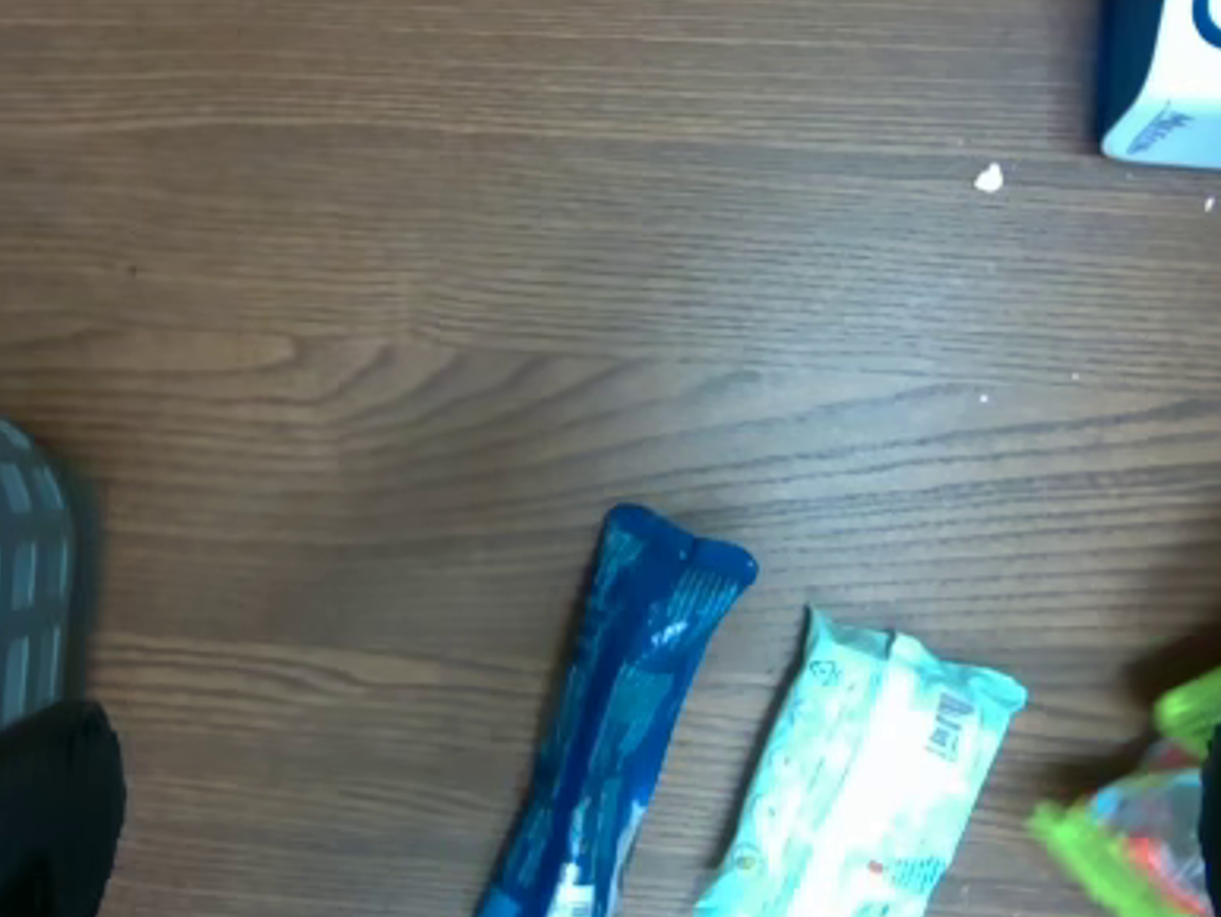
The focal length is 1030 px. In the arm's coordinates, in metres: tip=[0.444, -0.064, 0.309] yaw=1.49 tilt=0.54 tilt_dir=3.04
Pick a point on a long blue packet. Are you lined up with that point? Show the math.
Long blue packet: at (675, 580)
Spot straight below the gripper: (633, 554)
Error right in the image ≈ 0.016 m
Error up in the image ≈ -0.009 m
Image right, in the arm's axes = (cos(yaw), sin(yaw)) = (cos(1.49), sin(1.49)) = (0.081, 0.997)
Image up, in the arm's axes = (-sin(yaw), cos(yaw)) = (-0.997, 0.081)
Move = error right × image right + error up × image up = 0.016 × (0.081, 0.997) + (-0.009) × (-0.997, 0.081) = (0.010, 0.015) m
Goal = tip + move = (0.444, -0.064) + (0.010, 0.015) = (0.454, -0.049) m
Distance to move = √(0.010² + 0.015²) = 0.018 m
Lined up (within 0.02 m)? 0.018 < 0.02, so yes
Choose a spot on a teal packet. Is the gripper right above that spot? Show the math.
Teal packet: at (890, 725)
Spot straight below the gripper: (633, 554)
Error right in the image ≈ 0.094 m
Error up in the image ≈ -0.061 m
Image right, in the arm's axes = (cos(yaw), sin(yaw)) = (cos(1.49), sin(1.49)) = (0.081, 0.997)
Image up, in the arm's axes = (-sin(yaw), cos(yaw)) = (-0.997, 0.081)
Move = error right × image right + error up × image up = 0.094 × (0.081, 0.997) + (-0.061) × (-0.997, 0.081) = (0.068, 0.089) m
Goal = tip + move = (0.444, -0.064) + (0.068, 0.089) = (0.512, 0.025) m
Distance to move = √(0.068² + 0.089²) = 0.112 m
Lined up (within 0.02 m)? 0.112 ≥ 0.02, so no
